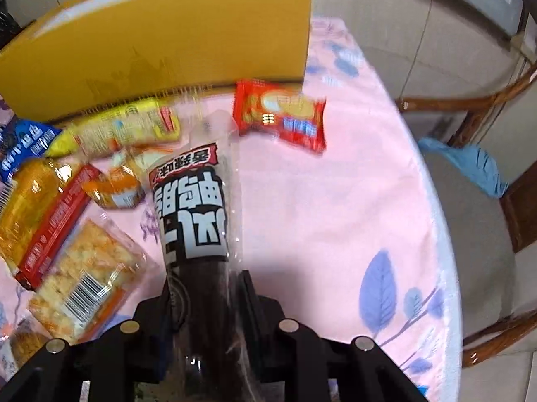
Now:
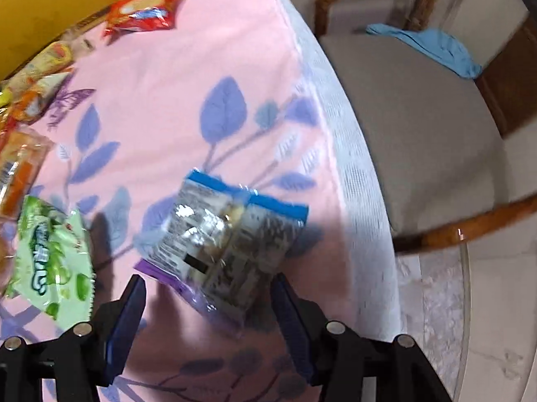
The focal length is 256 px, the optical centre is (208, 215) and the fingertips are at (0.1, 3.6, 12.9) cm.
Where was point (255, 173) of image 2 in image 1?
[399, 360]
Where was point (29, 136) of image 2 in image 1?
[124, 248]
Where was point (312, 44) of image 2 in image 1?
[442, 220]
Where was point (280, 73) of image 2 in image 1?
[424, 255]
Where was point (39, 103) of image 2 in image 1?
[135, 195]
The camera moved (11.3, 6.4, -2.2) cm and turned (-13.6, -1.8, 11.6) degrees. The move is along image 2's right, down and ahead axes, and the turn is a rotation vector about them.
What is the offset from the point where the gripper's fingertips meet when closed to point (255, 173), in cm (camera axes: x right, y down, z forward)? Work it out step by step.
In image 1: (399, 360)
Lens distortion: too large to triangulate
Estimated depth ≈ 14.4 cm
Right of the camera = (x - centre x) × depth / focal length = (255 - 208) × 14.4 / 256 = 2.6 cm
Down from the camera = (y - centre y) × depth / focal length = (173 - 215) × 14.4 / 256 = -2.4 cm
From the fingertips = (right, down, depth) - fingertips = (2.6, -2.4, 14.4) - (0.1, 3.6, 12.9) = (2.5, -6.0, 1.5) cm
Would the fingertips close on that exact spot? no
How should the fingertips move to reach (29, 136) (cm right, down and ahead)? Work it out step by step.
In image 1: (124, 248)
Lens distortion: too large to triangulate
Estimated depth ≈ 17.4 cm
Right of the camera ≈ -15.5 cm
Down from the camera ≈ -6.9 cm
From the fingertips = (right, down, depth) - fingertips = (-15.5, -6.9, 17.4) - (0.1, 3.6, 12.9) = (-15.6, -10.5, 4.5) cm
Would the fingertips close on that exact spot? no
